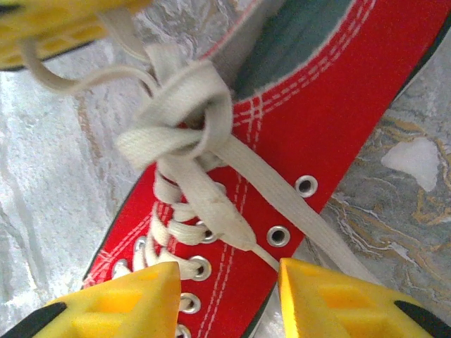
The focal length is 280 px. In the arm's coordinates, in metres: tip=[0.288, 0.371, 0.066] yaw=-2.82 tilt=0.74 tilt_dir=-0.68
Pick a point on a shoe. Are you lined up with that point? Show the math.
Shoe: at (301, 122)
Where the gripper would land if lowered vertically: (236, 270)
Error right in the picture ≈ 0.028 m
Error up in the picture ≈ 0.048 m
Picture right, in the arm's axes = (cos(yaw), sin(yaw)) = (cos(-2.82), sin(-2.82)) = (-0.949, -0.316)
Picture up, in the arm's axes = (-sin(yaw), cos(yaw)) = (0.316, -0.949)
Move = error right × picture right + error up × picture up = 0.028 × (-0.949, -0.316) + 0.048 × (0.316, -0.949) = (-0.011, -0.054) m
Goal = tip + move = (0.288, 0.371) + (-0.011, -0.054) = (0.277, 0.317) m
Distance to move = √((-0.011)² + (-0.054)²) = 0.055 m
Lined up (within 0.02 m)? 0.055 ≥ 0.02, so no
